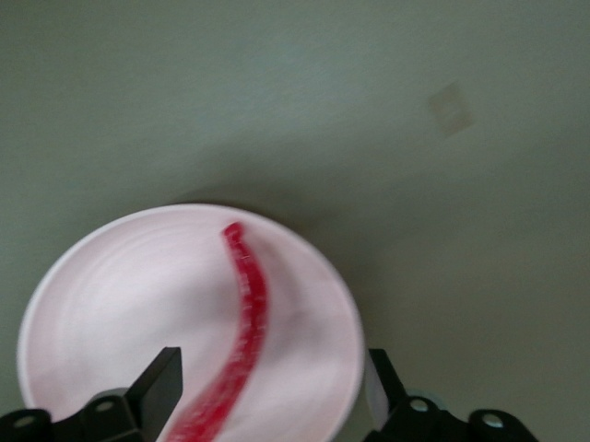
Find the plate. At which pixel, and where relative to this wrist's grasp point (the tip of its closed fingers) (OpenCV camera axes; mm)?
(110,294), offset (-105, -20, 54)

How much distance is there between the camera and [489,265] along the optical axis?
245 mm

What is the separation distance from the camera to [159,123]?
0.208 metres

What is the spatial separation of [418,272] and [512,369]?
11.0cm

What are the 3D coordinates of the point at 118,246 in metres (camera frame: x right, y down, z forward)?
(-0.105, 0.013, 0.208)

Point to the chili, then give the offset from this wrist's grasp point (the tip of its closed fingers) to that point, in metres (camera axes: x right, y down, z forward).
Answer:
(247, 313), offset (-0.022, -0.006, 0.064)

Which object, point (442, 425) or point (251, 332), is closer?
point (442, 425)

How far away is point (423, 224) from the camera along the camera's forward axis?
0.770ft

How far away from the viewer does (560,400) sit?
272 millimetres

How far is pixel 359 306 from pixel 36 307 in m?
0.194

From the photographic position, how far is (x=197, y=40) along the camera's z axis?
0.201m

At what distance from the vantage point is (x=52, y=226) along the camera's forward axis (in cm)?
21.3

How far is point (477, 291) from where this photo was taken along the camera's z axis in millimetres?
248

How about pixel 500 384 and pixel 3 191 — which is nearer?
pixel 3 191

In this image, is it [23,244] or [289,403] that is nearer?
[23,244]

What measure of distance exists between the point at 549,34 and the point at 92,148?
28.4 centimetres

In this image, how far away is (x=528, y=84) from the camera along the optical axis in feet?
0.731

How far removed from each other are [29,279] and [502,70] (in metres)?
0.321

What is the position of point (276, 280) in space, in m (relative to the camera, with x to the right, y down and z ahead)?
(-0.014, 0.035, 0.226)
